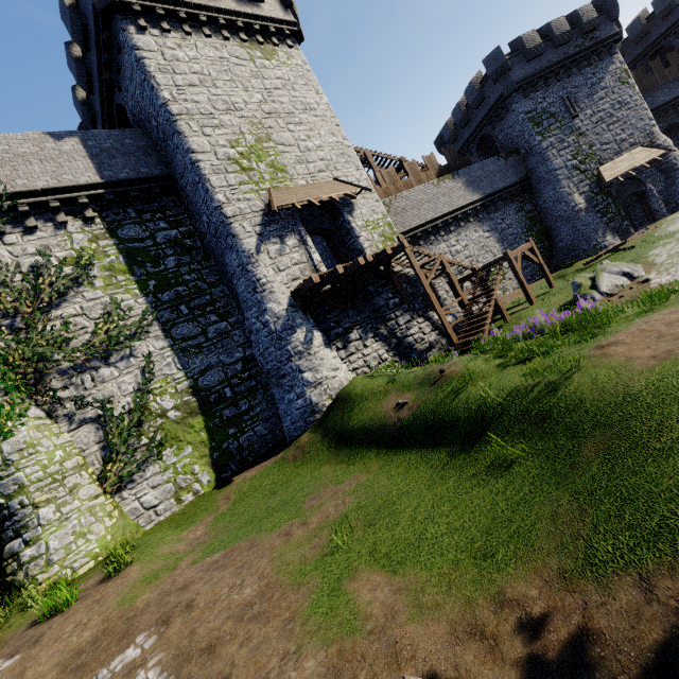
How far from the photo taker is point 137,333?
47.0ft

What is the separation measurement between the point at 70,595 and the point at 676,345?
48.1ft

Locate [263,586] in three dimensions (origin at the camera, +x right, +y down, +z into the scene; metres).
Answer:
(-1.47, 4.77, 6.56)

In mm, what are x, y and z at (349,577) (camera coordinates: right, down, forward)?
(171, 4031, 5746)

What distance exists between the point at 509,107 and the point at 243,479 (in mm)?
32030

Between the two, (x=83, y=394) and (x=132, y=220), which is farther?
(x=132, y=220)

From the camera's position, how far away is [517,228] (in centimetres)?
2702

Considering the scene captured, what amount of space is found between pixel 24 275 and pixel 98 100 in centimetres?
1224

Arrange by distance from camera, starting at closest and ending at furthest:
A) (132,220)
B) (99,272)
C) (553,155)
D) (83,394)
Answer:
(83,394), (99,272), (132,220), (553,155)

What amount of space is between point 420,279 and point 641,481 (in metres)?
14.0

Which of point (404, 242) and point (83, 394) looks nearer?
point (83, 394)

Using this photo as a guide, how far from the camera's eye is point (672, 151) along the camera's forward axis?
84.0ft

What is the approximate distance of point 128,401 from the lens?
44.4 feet

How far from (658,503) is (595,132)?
33.3m

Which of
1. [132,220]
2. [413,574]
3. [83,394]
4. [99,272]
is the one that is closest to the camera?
[413,574]

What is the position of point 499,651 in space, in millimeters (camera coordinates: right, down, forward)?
(1625, 3180, 3455)

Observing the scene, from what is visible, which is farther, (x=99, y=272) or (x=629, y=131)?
(x=629, y=131)

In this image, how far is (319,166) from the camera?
18.2m

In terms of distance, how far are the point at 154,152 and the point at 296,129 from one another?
7153 millimetres

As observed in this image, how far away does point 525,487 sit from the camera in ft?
17.8

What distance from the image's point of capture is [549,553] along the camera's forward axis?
4.09 m

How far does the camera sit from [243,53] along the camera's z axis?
1750 cm

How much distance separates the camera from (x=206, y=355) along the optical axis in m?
15.5
